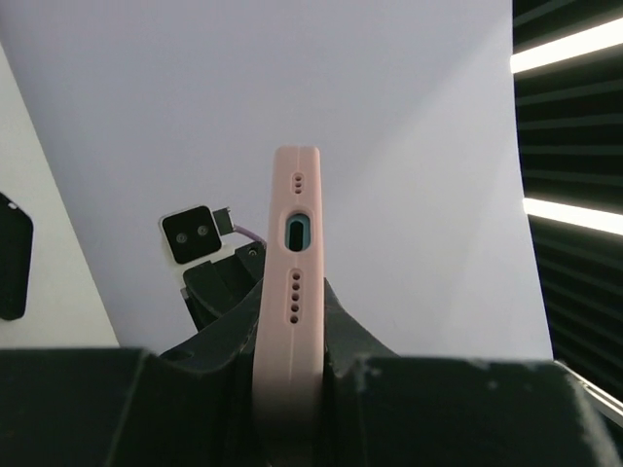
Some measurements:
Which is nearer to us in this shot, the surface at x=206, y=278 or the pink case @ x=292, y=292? the pink case @ x=292, y=292
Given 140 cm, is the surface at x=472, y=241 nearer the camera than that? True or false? true
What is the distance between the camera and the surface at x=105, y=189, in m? 0.695 m
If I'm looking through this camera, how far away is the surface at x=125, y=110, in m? 0.674 m
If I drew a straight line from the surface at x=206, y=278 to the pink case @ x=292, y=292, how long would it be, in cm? 20.1 cm
